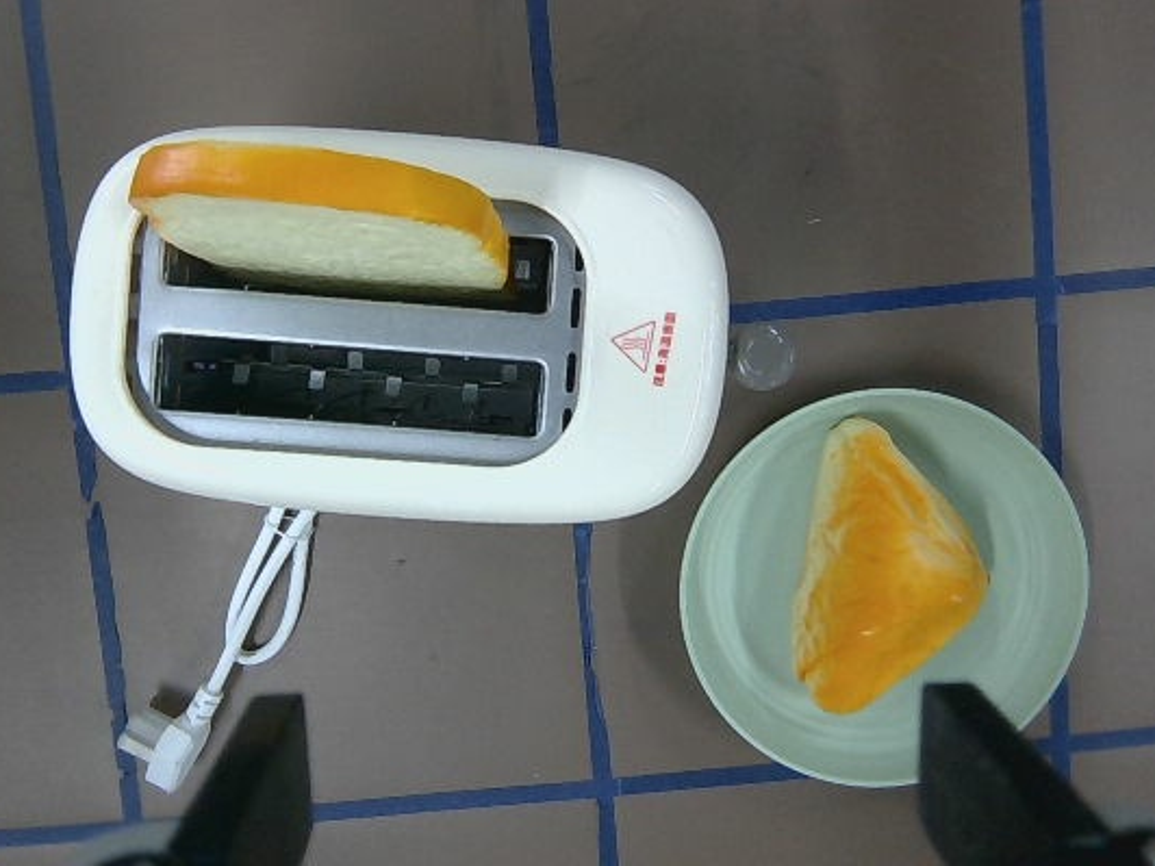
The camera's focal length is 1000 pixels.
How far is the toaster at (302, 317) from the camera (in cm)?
33.2
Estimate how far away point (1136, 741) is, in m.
0.521
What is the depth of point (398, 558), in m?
0.509
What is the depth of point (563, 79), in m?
0.488
